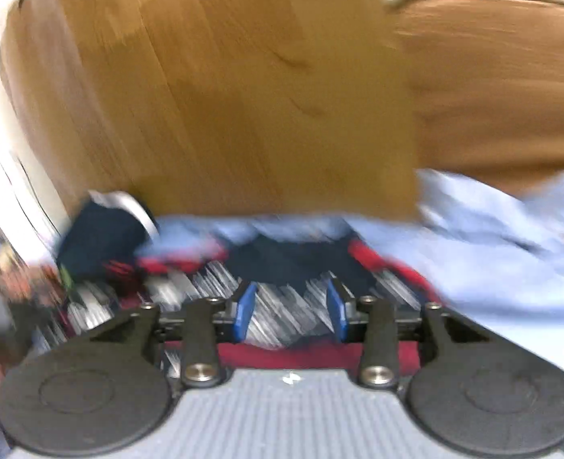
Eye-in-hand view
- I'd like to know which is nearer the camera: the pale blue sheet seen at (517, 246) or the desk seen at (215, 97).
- The pale blue sheet.
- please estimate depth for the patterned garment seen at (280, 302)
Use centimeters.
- Somewhere near 26.6 cm.
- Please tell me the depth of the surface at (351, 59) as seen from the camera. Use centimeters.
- Looks like 19.3 cm.
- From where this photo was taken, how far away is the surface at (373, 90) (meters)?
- Approximately 0.202 m.
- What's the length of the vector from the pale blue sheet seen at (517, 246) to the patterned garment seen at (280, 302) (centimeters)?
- 21.5 cm
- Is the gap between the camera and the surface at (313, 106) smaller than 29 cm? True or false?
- True.
